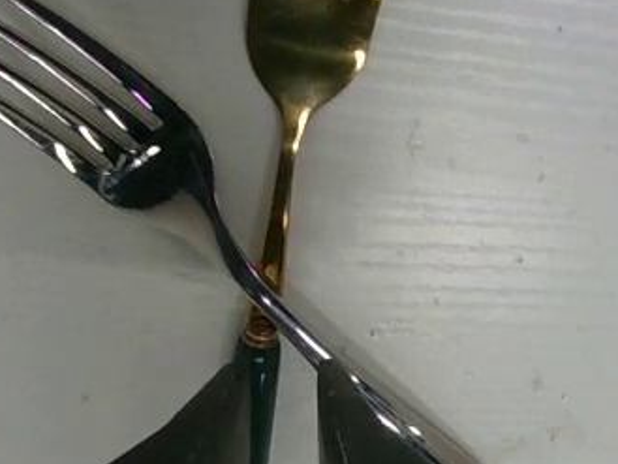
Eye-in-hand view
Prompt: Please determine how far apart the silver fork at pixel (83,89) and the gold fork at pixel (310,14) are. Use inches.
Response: 1.8

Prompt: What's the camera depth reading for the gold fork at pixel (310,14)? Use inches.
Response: 5.5

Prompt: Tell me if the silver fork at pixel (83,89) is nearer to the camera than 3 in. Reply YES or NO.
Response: NO

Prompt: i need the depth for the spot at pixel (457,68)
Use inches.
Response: 5.8

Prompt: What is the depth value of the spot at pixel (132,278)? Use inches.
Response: 6.5

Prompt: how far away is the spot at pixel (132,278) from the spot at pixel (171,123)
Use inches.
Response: 1.5

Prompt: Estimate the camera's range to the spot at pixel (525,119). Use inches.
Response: 6.0

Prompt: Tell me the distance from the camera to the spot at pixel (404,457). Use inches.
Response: 3.6

